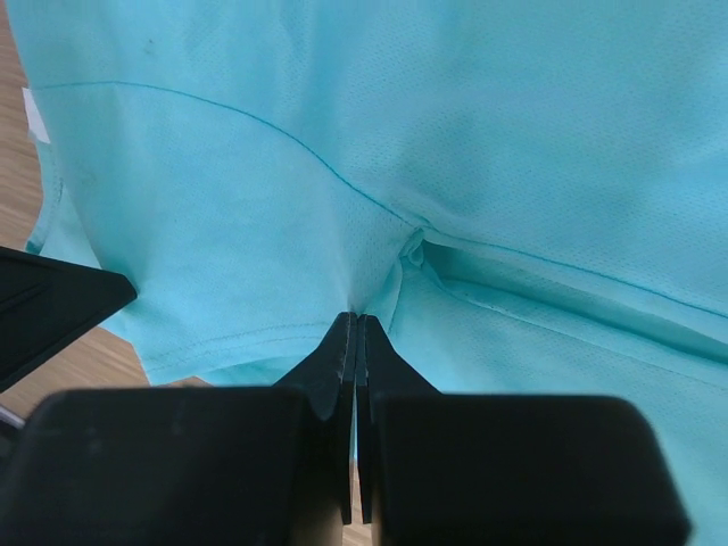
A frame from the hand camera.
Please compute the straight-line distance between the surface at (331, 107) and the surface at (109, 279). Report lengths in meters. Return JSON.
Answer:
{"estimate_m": 0.119}
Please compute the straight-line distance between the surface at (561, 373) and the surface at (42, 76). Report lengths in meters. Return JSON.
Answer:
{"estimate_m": 0.241}
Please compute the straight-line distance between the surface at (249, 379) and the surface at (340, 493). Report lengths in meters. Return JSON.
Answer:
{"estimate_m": 0.166}
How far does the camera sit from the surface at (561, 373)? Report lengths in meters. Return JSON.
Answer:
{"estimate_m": 0.164}
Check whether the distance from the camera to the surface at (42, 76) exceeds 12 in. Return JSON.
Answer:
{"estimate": false}
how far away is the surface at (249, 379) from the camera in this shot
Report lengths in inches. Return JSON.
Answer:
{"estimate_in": 8.8}
